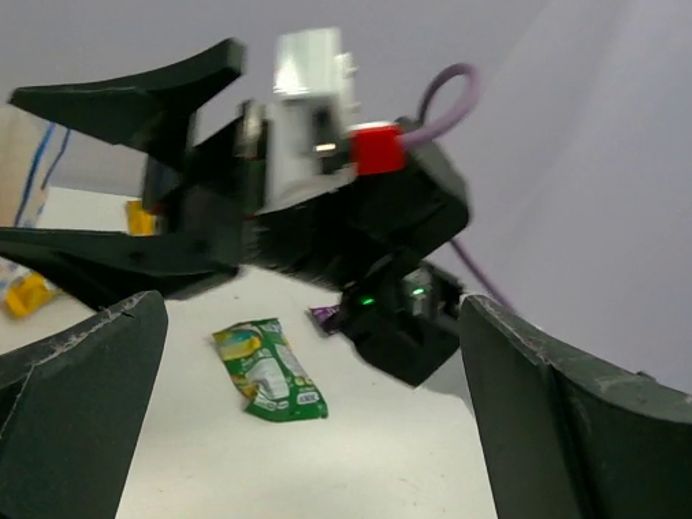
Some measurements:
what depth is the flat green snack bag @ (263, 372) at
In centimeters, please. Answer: 73.9 centimeters
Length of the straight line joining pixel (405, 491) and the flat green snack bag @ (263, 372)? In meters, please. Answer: 0.268 meters
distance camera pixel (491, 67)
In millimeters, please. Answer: 1037 millimeters
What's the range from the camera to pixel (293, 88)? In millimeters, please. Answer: 207 millimeters
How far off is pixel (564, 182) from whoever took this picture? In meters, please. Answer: 0.931 meters
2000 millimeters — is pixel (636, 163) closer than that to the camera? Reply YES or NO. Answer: YES
